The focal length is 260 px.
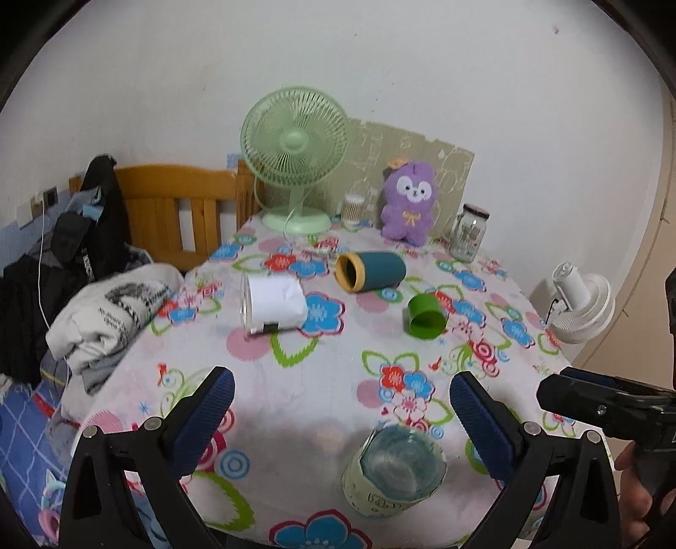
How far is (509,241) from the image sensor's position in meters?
0.713

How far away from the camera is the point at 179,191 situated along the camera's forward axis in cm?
64.1

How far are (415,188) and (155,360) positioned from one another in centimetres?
63.1

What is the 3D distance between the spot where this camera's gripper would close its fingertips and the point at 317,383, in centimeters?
15.2

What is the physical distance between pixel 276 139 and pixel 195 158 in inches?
15.46

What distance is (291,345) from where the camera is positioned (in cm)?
30.8

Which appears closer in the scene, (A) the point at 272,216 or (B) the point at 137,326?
(B) the point at 137,326

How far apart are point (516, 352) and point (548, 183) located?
0.638 meters

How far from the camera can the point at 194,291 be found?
13.92 inches

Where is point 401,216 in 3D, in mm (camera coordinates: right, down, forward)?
(149, -190, 603)

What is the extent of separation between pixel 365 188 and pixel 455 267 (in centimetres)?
32.0

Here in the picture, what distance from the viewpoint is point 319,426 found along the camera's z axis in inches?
8.91

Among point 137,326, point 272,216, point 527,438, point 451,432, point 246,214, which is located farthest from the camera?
point 246,214

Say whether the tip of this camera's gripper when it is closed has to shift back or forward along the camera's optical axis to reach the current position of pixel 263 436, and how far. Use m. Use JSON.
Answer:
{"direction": "forward", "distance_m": 0.076}

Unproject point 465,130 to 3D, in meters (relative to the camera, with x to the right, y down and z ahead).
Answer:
(0.343, -0.448, 0.544)

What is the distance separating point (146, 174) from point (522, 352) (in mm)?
1079

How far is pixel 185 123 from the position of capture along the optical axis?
548 millimetres

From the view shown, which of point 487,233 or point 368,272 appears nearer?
point 368,272

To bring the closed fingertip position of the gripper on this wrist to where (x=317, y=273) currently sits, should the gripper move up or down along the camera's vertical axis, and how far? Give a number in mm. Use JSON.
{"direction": "up", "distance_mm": 71}

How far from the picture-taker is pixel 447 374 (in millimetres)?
303

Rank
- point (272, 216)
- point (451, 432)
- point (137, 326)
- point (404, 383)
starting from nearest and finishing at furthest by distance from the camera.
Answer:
1. point (451, 432)
2. point (404, 383)
3. point (137, 326)
4. point (272, 216)

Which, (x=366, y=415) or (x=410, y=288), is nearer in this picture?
(x=366, y=415)

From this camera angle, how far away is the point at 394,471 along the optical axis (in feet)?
0.455

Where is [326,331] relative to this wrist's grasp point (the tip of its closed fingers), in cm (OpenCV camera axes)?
(-1.7, 1.3, 20.7)

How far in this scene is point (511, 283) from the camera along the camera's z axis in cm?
57.7

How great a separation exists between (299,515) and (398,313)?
309mm

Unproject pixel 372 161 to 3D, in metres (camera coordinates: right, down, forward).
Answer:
(0.088, -0.356, 0.627)
